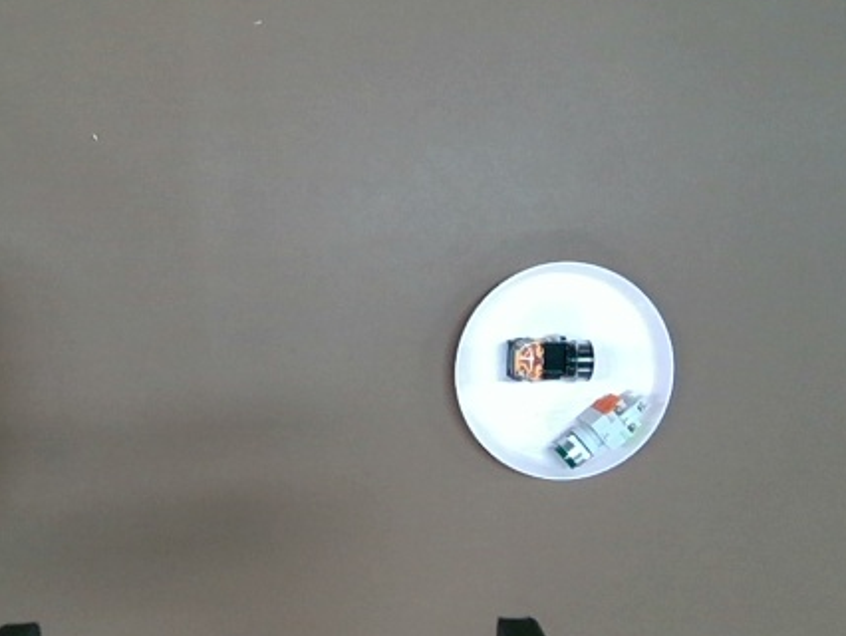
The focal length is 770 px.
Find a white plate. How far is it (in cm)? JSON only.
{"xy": [578, 301], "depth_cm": 65.5}
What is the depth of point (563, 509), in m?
0.676
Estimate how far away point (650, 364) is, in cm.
65.8
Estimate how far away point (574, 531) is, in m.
0.677
